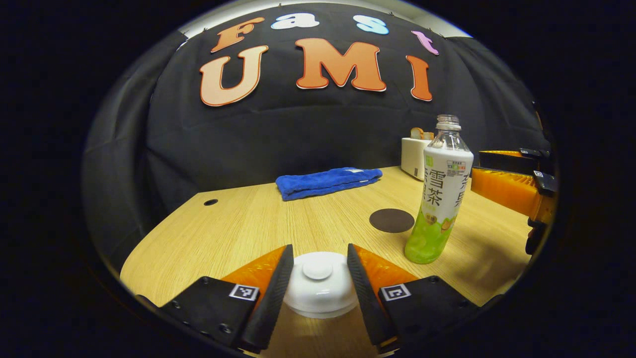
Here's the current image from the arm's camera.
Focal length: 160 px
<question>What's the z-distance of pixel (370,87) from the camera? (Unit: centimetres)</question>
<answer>Close to 46.6 cm.</answer>
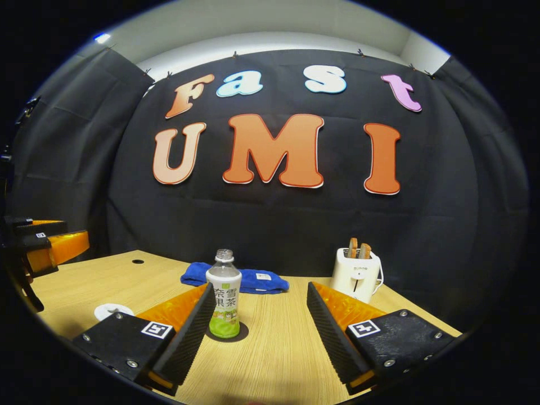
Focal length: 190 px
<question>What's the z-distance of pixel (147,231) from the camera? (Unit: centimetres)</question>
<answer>Close to 64.6 cm.</answer>
